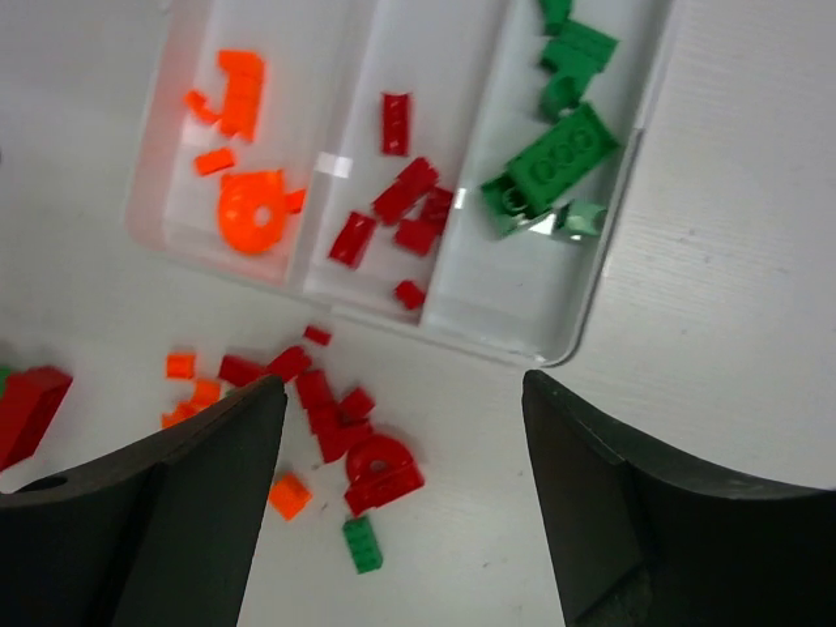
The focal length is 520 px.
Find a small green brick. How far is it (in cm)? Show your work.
Position in the image: (581, 218)
Edges: (578, 235), (584, 202)
Size in pixels = √((584 − 578)² + (235 − 202)²) = 34 px
True size ≈ 1.7 cm
Distance = focal length × true size / size in pixels = 520 × 1.7 / 34 = 26.0 cm
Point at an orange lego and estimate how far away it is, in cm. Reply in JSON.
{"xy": [289, 495], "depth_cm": 32.0}
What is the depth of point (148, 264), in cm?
33.3
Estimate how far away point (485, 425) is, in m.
0.320
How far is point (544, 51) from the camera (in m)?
0.282
